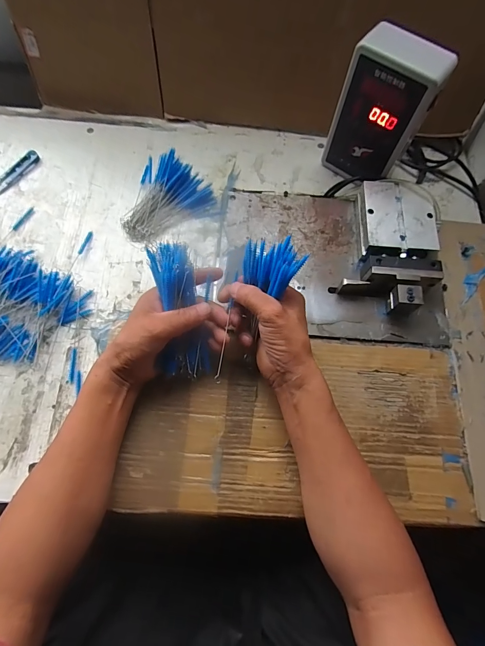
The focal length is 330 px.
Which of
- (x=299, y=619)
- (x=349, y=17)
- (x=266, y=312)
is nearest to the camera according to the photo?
(x=266, y=312)

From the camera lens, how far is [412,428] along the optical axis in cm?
41.0

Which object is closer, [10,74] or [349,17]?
[349,17]

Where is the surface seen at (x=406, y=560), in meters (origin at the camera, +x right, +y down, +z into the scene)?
(0.151, 0.219, 0.306)

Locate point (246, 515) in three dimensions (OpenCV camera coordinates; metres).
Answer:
(0.005, 0.215, 0.371)

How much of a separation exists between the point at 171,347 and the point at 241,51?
0.495 meters

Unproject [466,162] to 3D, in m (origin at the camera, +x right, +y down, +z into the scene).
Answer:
(0.390, -0.279, 0.578)

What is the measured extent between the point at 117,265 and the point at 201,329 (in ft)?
0.606

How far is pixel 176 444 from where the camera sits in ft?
1.296

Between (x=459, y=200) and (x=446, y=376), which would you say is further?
(x=459, y=200)

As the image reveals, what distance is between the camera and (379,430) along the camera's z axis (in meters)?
0.407

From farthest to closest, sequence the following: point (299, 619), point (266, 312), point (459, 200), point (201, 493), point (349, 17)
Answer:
point (459, 200) → point (349, 17) → point (299, 619) → point (201, 493) → point (266, 312)

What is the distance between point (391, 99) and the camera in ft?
1.359

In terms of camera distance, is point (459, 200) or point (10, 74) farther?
point (10, 74)

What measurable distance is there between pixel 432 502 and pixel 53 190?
2.209ft

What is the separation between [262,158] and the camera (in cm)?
55.9

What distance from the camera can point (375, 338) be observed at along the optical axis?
1.446ft

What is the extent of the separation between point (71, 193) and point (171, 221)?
0.168 meters

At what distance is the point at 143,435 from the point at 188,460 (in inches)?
2.49

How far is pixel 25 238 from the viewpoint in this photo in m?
0.488

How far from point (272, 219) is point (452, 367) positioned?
0.321 metres

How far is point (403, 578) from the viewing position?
29.7cm

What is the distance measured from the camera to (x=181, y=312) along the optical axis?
363 mm
